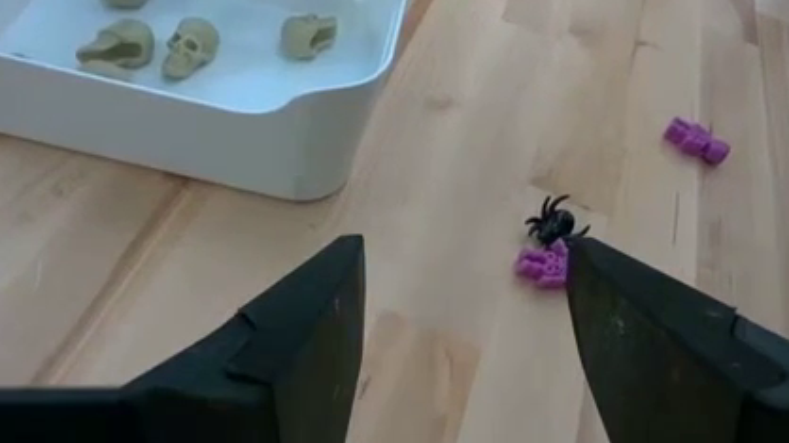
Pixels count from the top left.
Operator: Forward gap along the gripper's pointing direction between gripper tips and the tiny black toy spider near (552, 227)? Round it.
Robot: 16 centimeters
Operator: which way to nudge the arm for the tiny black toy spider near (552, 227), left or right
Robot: right
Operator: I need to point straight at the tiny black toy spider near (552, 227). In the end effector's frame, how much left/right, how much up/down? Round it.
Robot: 5 centimeters right; 7 centimeters down
